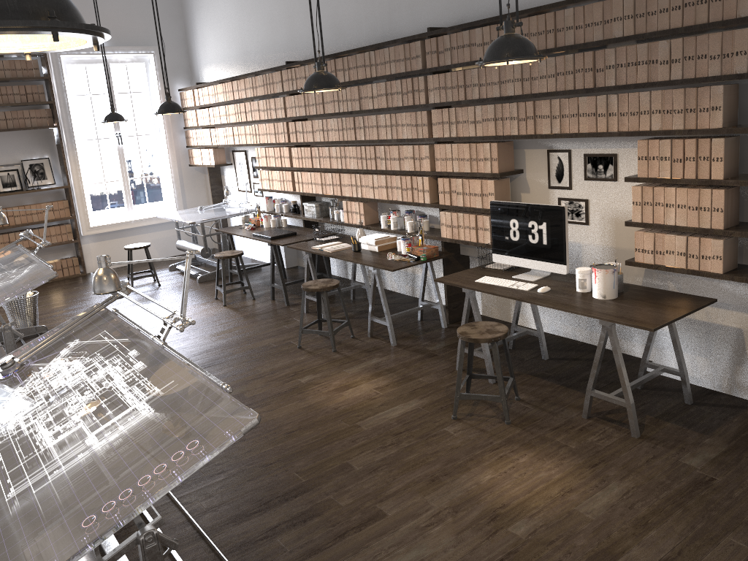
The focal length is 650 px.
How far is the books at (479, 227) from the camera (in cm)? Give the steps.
Endpoints: (480, 214), (480, 243)
Physical span ≈ 22.8 cm
Span in the image = 243 - 214 = 29 px
Depth = focal length × physical span / span in the image = 650 × 22.8 / 29 = 511.0 cm
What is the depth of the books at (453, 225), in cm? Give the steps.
Endpoints: (453, 212), (454, 239)
Physical span ≈ 22.2 cm
Span in the image = √((454 - 453)² + (239 - 212)²) = 27 px
Depth = focal length × physical span / span in the image = 650 × 22.2 / 27 = 534.4 cm
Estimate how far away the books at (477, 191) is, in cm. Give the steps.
Endpoints: (477, 179), (479, 208)
Physical span ≈ 23.0 cm
Span in the image = √((479 - 477)² + (208 - 179)²) = 29 px
Depth = focal length × physical span / span in the image = 650 × 23.0 / 29 = 515.5 cm
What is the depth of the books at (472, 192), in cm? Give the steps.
Endpoints: (471, 178), (472, 207)
Physical span ≈ 22.7 cm
Span in the image = √((472 - 471)² + (207 - 178)²) = 29 px
Depth = focal length × physical span / span in the image = 650 × 22.7 / 29 = 508.8 cm
